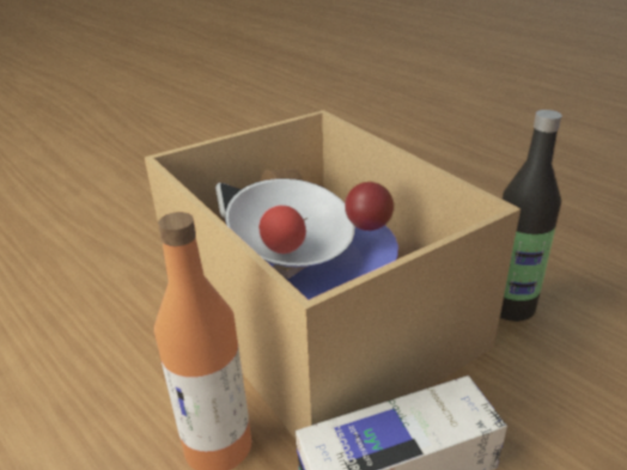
Q: Check whether the distance from the camera to the ball located at (369,206) exceeds 2000 millimeters. Reply YES or NO.
A: NO
Q: How far off is the bottle located at (200,355) from whoever took this picture?
A: It's about 537 millimeters away.
Q: Check which of point (25,364) and the box located at (397,452) is farther from the camera.
A: Point (25,364) is further.
Q: What's the as-the-crow-flies distance from the bottle located at (200,355) to point (328,25)?
A: Looks like 2070 millimeters.
Q: Estimate the camera's range to point (461,280).
A: The depth is 653 millimeters.
Q: distance the ball located at (369,206) and the bowl located at (310,202)
A: Approximately 124 millimeters.
Q: So which is further, point (128,130) or the bowl located at (310,202)?
A: Point (128,130) is further.
